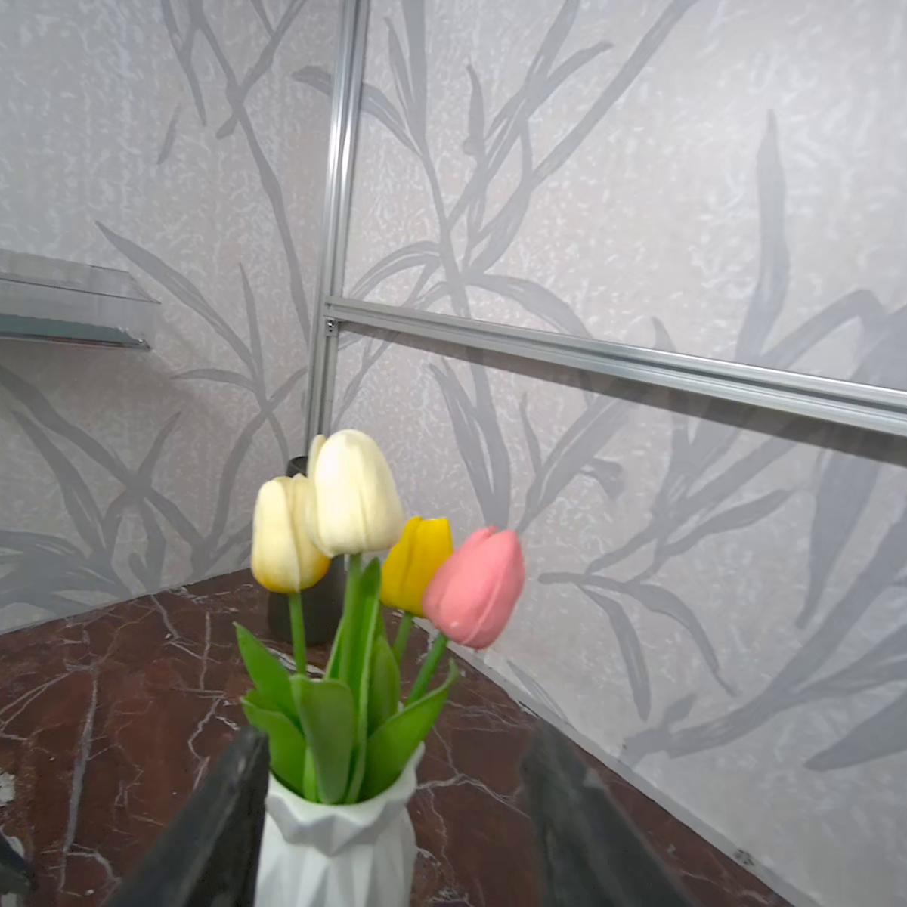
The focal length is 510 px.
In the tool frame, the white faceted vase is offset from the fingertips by 1.8 cm left, 11.9 cm down and 4.5 cm forward.
